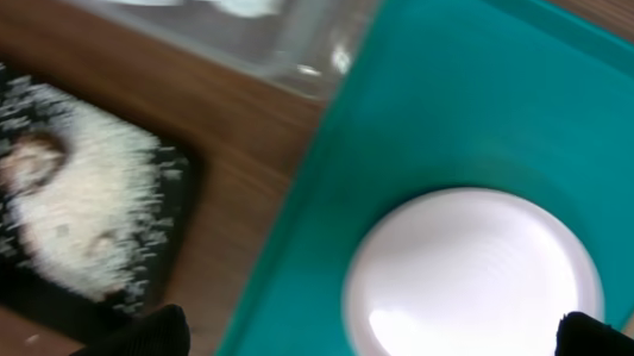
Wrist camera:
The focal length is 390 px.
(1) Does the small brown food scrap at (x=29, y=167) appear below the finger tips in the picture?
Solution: no
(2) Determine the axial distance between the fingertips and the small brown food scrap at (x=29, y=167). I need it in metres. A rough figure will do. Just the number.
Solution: 0.22
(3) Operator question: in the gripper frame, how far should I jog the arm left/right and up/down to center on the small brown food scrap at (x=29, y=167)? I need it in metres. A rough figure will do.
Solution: 0.28 to the left, 0.05 down
